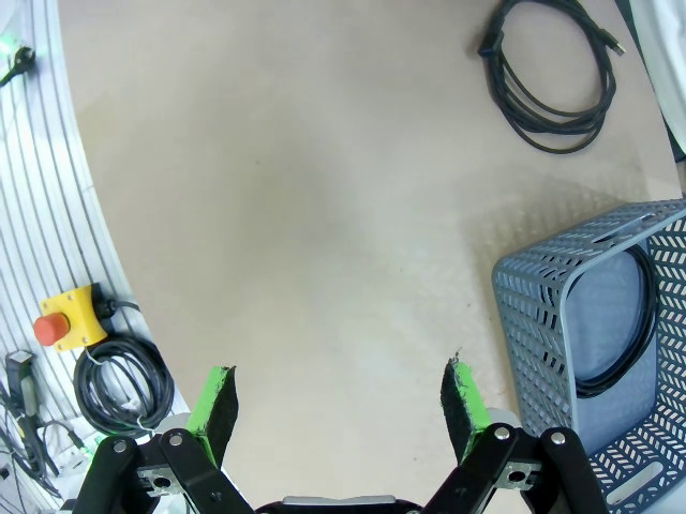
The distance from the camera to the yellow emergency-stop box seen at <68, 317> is 39.8 cm.
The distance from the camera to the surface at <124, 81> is 28.6 cm.
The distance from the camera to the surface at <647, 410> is 36.2 cm.
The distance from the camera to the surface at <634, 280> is 33.4 cm.
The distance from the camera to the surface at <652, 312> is 33.0 cm.
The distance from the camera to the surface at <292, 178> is 30.8 cm.
